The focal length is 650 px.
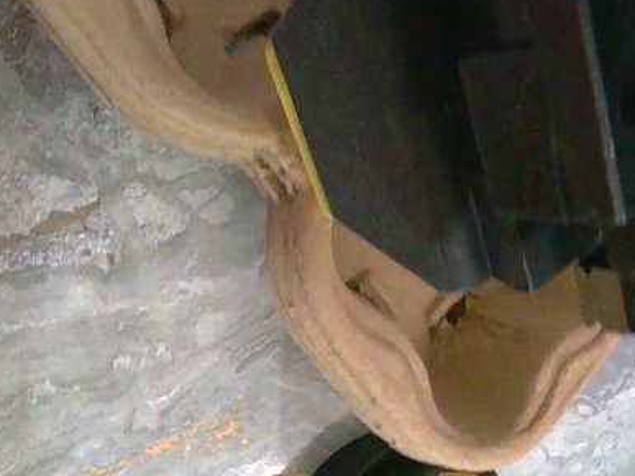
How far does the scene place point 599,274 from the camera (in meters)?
0.076

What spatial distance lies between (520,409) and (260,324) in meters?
0.086

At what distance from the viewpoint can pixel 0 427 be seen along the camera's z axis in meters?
0.177

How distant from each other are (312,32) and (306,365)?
13.6 centimetres

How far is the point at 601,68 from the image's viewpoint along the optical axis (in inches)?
2.38

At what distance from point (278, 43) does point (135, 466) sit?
13.6 centimetres

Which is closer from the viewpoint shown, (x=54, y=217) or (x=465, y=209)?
(x=465, y=209)

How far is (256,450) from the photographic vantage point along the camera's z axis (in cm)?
20.8

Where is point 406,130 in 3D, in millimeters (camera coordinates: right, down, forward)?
(13, -16, 94)

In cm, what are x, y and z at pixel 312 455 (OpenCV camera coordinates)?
(-0.2, 7.4, 21.6)

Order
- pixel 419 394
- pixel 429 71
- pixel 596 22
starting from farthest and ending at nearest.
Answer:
pixel 419 394 > pixel 429 71 > pixel 596 22

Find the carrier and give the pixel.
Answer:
(488, 398)

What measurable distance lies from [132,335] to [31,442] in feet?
0.127

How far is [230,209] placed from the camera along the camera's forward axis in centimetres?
20.9

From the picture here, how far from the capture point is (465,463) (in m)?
0.169

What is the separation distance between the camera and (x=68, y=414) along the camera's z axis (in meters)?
0.185

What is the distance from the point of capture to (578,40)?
60mm

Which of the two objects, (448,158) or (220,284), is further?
(220,284)
